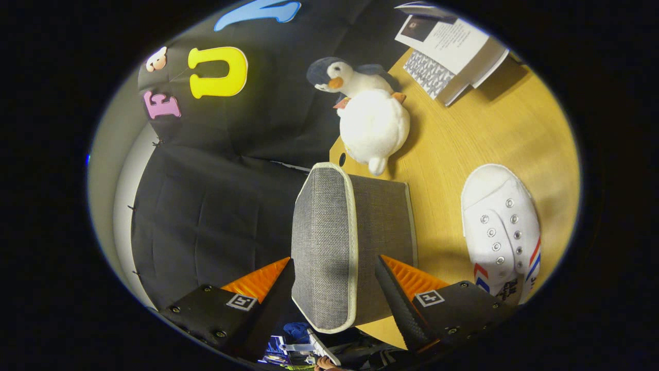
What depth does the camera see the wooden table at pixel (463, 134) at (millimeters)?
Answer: 177 millimeters.
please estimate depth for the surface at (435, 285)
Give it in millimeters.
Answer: 82 millimeters.
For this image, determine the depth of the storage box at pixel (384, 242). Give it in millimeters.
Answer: 199 millimeters.
